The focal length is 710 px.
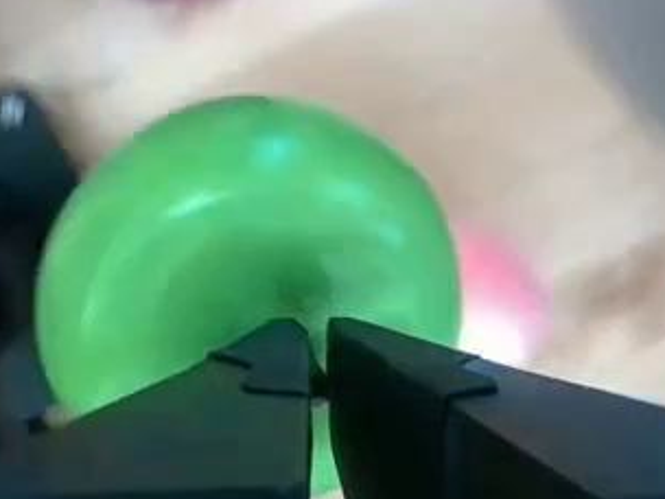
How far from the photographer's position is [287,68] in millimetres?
285

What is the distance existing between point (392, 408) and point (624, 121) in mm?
260

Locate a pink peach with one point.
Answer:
(506, 294)

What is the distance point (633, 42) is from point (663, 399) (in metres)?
0.164

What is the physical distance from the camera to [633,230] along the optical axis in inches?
12.62

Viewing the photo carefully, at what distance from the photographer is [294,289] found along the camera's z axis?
125 millimetres

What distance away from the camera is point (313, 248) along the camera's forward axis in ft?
0.411

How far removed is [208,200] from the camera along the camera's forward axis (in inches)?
4.82

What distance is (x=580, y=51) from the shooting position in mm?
294

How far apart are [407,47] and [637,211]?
0.122 m

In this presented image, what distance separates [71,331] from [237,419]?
0.073 m

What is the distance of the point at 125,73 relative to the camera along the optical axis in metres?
0.278

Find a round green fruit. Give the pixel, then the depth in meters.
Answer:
[239, 250], 0.124 meters

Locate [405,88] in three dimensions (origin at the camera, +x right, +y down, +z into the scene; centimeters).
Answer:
(2.9, -6.6, 29.3)

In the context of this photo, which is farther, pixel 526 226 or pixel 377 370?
pixel 526 226

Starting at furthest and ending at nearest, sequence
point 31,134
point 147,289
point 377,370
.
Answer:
point 31,134 > point 147,289 > point 377,370

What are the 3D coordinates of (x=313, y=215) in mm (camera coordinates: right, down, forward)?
(-4, -6, 125)

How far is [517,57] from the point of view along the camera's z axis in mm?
293

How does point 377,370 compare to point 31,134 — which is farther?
point 31,134
